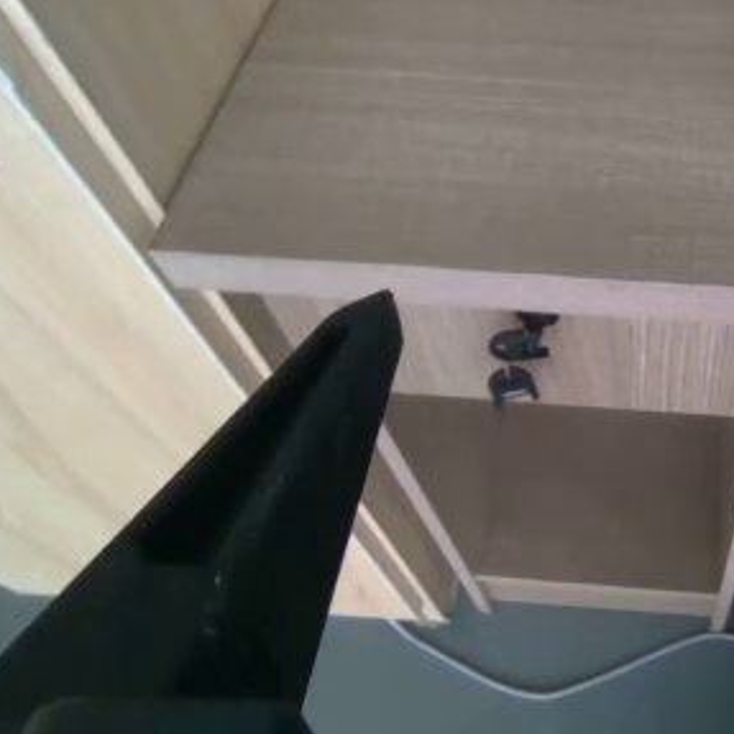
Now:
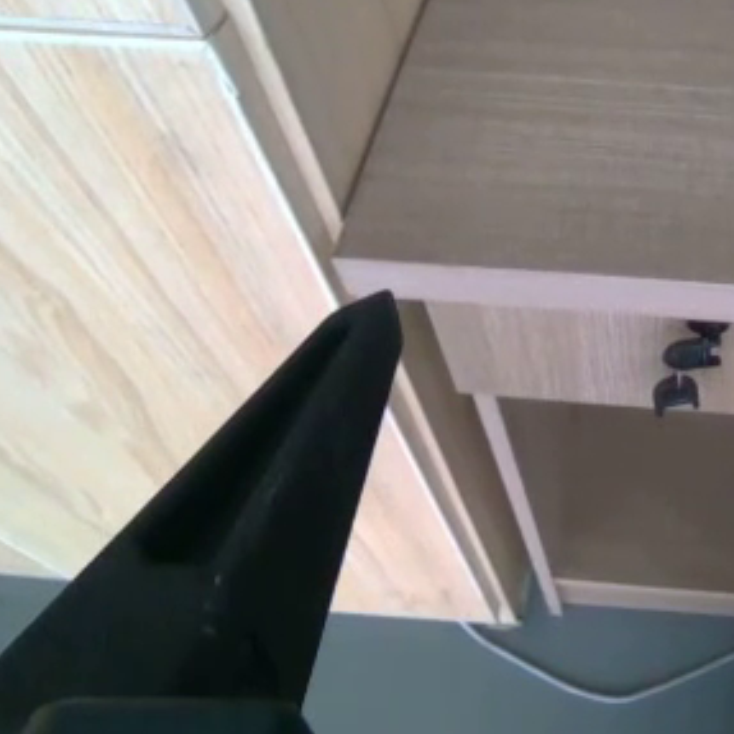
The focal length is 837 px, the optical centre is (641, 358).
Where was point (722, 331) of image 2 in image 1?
[551, 322]
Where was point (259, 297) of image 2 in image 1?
[94, 291]
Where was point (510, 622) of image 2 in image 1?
[437, 620]
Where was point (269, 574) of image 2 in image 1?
on the gripper
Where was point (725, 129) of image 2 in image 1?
[556, 122]
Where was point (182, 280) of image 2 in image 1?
[13, 273]
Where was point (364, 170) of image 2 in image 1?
[192, 164]
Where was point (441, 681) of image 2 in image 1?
[366, 678]
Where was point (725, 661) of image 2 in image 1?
[650, 657]
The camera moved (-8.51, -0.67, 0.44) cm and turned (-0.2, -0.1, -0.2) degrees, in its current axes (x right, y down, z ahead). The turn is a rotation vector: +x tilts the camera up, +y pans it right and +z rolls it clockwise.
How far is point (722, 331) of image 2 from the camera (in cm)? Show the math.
Match in image 1: (551, 322)
Lens distortion: small
Corrected for the turn = (551, 322) rotated by (0.2, 0.1, 0.2) degrees = (553, 319)
Shift in x = 553 - 722 = -169 px
Pixels from centre = 553 - 641 = -88 px
Depth = (focal length × move right - pixels from centre × move ahead) / shift = (837 × (-8.51) - (-88) × 0.44) / (-169) = (-7122.87 - (-38.72)) / (-169) = -7084.15 / (-169) = 41.9 cm
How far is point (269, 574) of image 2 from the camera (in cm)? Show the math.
Match in image 1: it moves with the camera, so can't triangulate
Depth ≈ 8.5 cm
